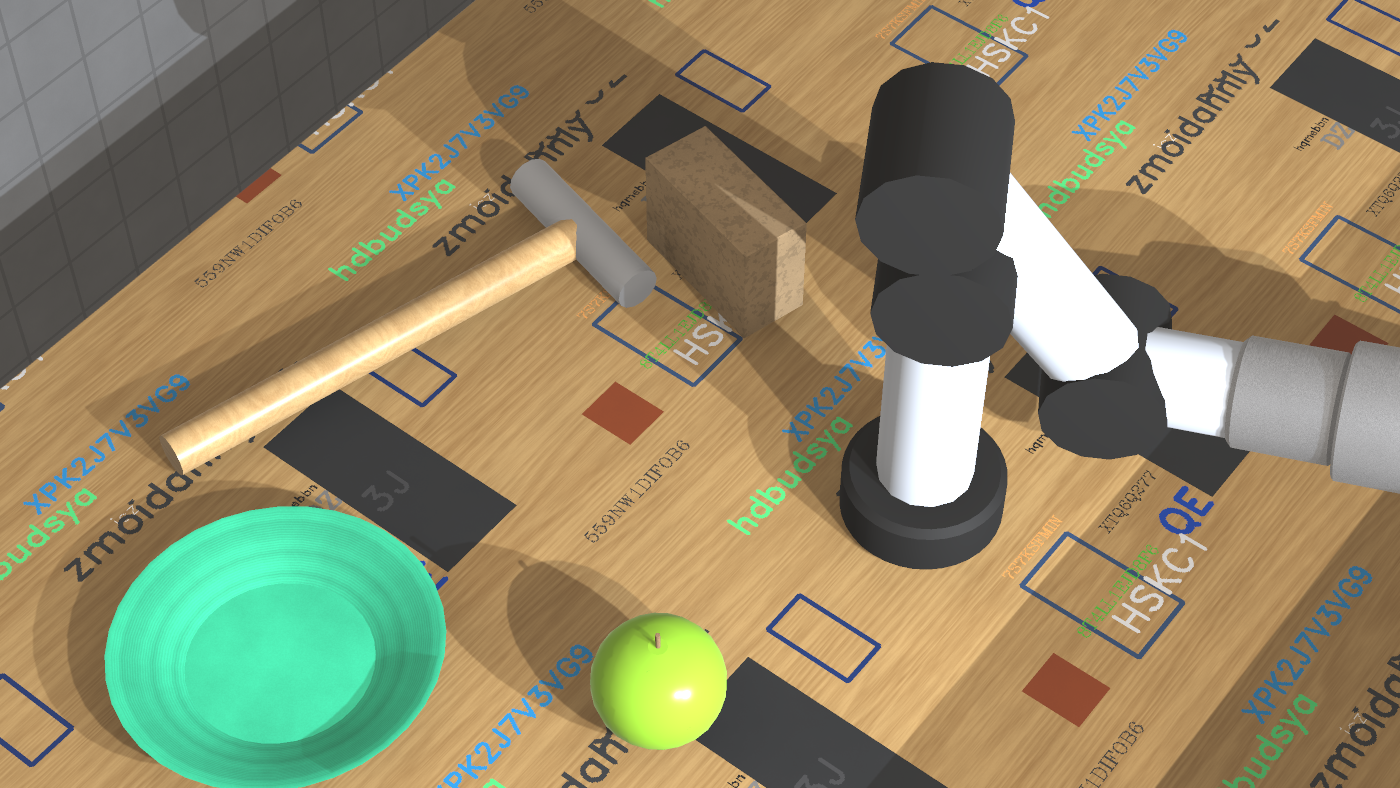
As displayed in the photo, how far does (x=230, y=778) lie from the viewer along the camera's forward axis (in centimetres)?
128.8

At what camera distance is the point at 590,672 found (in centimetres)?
134.9

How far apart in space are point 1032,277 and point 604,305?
325 millimetres

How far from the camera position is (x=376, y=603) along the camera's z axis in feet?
4.48

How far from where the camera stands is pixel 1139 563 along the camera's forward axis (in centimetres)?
139.2

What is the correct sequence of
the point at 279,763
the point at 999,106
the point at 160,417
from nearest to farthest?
1. the point at 999,106
2. the point at 279,763
3. the point at 160,417

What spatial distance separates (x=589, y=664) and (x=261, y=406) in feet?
0.78

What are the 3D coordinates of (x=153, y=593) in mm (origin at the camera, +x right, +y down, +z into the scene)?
(-284, 104, 1359)

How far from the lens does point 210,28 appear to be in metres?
1.73

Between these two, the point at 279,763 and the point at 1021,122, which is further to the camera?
the point at 1021,122

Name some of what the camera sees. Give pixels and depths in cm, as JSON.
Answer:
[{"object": "plate", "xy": [275, 648], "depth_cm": 135.3}, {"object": "hammer", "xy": [427, 316], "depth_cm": 147.0}]

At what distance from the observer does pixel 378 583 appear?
53.93 inches

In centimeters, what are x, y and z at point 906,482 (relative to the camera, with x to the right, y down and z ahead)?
(10.8, 4.6, 136.1)

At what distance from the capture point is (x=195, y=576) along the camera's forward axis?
1.37m

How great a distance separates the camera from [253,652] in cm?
135.2

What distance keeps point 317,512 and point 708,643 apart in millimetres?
234

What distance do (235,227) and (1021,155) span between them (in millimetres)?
473

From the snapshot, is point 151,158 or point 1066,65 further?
point 151,158
